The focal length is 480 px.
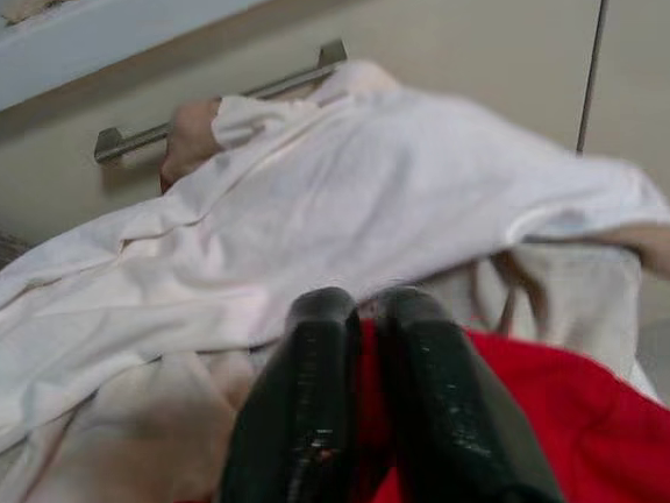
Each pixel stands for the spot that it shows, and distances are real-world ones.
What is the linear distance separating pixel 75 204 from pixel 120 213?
0.497ft

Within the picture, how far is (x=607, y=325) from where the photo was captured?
0.202m

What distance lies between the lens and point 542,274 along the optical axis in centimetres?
20.5

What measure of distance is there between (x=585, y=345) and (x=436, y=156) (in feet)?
0.341

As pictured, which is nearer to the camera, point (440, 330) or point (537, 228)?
point (440, 330)

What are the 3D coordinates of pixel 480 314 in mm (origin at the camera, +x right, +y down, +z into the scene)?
(70, 31, 227)

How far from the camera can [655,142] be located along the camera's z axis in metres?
0.490

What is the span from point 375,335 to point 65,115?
1.110ft

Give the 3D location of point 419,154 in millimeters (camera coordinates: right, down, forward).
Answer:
(38, -44, 214)

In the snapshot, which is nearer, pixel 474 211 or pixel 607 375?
pixel 607 375

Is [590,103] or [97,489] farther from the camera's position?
[590,103]

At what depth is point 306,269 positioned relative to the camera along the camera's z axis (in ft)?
0.723

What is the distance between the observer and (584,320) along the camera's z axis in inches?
8.03

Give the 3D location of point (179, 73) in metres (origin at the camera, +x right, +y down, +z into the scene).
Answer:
(-0.108, -0.123, 0.326)

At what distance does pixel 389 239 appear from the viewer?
0.690ft

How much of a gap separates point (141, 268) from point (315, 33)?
0.196 metres

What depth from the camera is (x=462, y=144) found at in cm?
21.5

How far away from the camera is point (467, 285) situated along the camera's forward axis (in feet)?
0.756

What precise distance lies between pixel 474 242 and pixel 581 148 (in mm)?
345

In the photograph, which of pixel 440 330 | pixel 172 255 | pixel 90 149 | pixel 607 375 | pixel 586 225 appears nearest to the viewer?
pixel 440 330

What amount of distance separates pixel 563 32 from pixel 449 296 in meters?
0.260

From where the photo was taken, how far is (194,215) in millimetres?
261

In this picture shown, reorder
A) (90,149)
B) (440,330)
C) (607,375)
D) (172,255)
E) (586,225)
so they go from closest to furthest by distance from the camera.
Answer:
(440,330)
(607,375)
(586,225)
(172,255)
(90,149)
